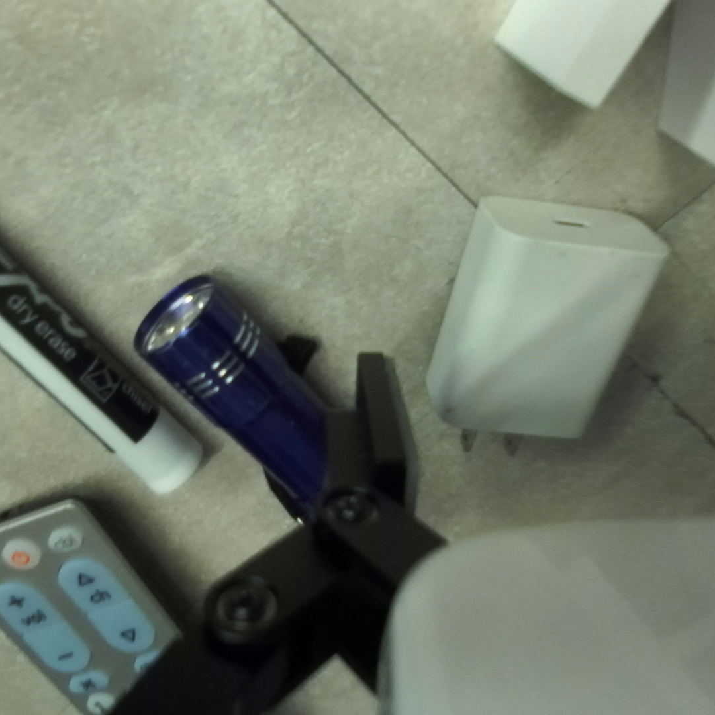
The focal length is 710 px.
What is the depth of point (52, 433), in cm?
20.3
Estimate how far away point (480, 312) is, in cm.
15.7
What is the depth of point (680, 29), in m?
0.146
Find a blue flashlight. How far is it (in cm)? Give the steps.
Pixel: (231, 378)
Edge pixels: (217, 425), (286, 360)
Apparent span = √((286 − 217)² + (425 − 360)²) = 95 px
Actual span ≈ 2.3 cm
Depth = focal length × actual span ÷ apparent span = 710 × 2.3 ÷ 95 = 17.2 cm
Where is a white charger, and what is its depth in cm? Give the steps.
Pixel: (541, 324)
Edge pixels: (510, 433), (579, 207)
Apparent span = √((579 − 510)² + (433 − 207)²) = 236 px
Actual span ≈ 5.6 cm
Depth = focal length × actual span ÷ apparent span = 710 × 5.6 ÷ 236 = 16.8 cm
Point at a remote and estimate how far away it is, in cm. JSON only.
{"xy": [58, 596], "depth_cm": 21.0}
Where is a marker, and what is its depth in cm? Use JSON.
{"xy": [32, 338], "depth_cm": 16.4}
